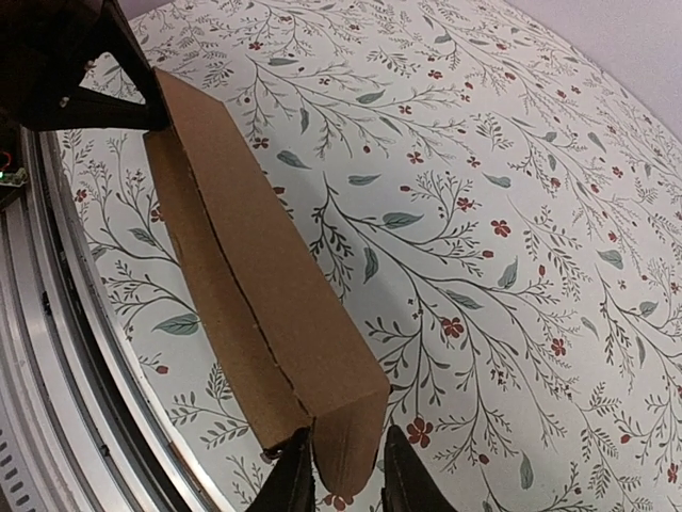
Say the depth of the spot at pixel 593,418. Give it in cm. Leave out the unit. 20.7
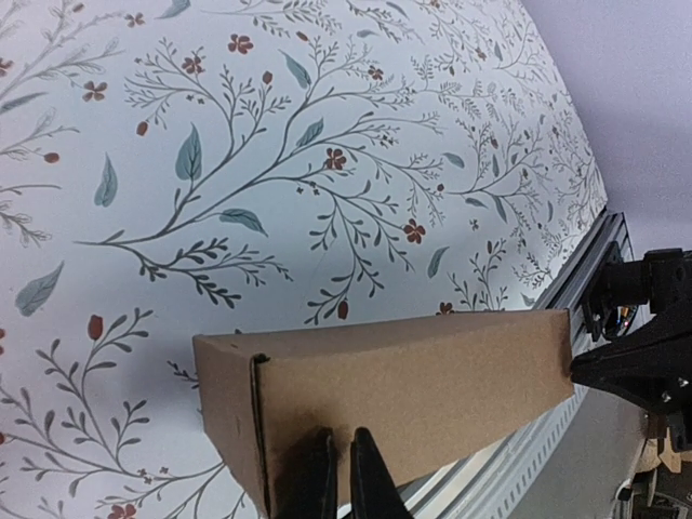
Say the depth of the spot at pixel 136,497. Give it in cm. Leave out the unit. 13.3
